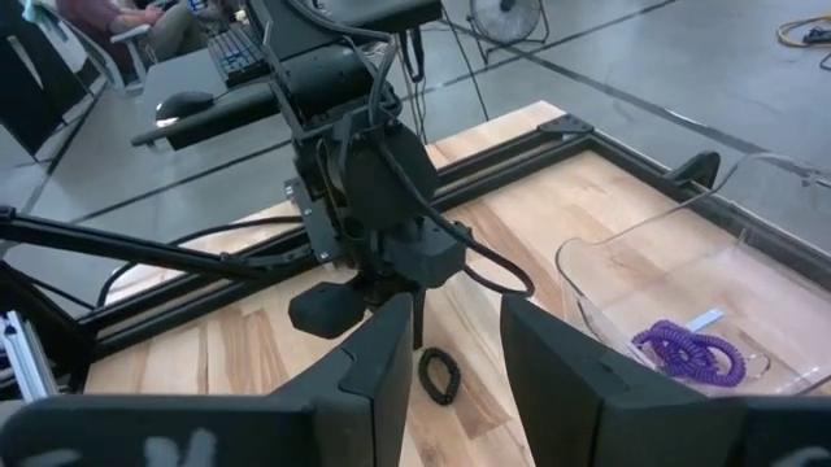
* **lateral correction for the purple spring keychain:** Right.
* **remaining stroke from the gripper tips to the purple spring keychain:** 0.204 m.
* **gripper-frame vertical shift to the purple spring keychain:** 0.156 m down.
